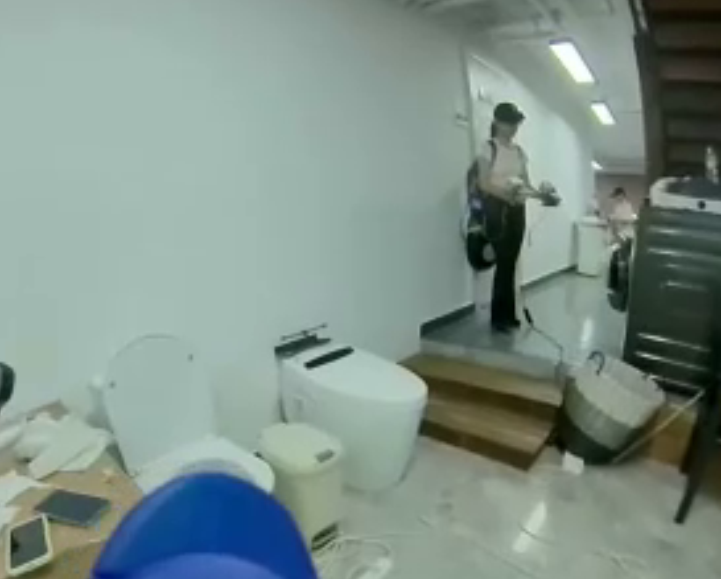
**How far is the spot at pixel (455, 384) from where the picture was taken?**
Roughly 226.9 centimetres.

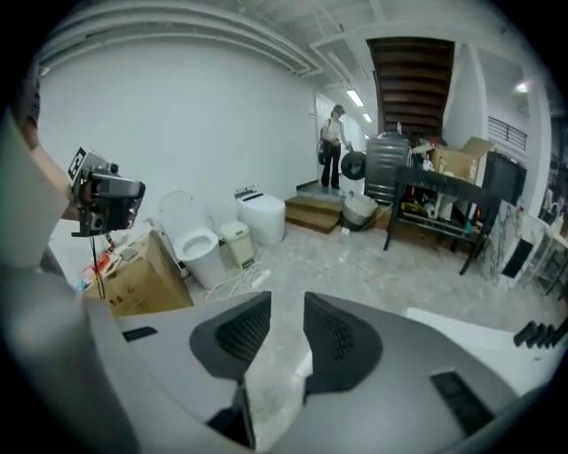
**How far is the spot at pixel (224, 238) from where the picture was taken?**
Roughly 107.0 centimetres.

